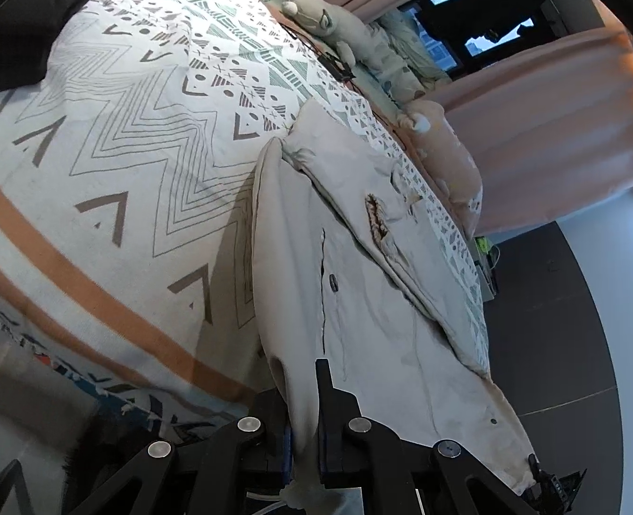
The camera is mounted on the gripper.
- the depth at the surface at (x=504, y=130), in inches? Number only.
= 56.7
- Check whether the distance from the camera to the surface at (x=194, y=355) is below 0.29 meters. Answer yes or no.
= yes
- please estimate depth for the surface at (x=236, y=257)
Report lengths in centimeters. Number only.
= 23.0
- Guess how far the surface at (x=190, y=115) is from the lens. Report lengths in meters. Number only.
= 0.245
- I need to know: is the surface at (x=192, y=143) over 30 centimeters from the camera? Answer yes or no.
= no
